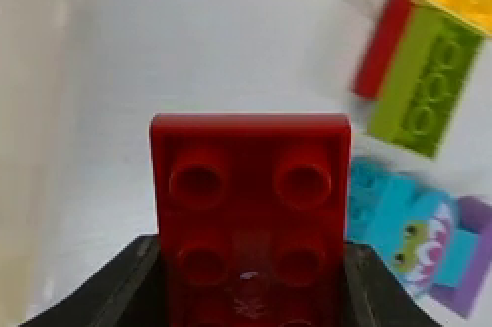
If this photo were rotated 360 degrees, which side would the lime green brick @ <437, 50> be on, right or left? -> right
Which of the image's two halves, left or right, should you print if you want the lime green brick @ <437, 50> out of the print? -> left
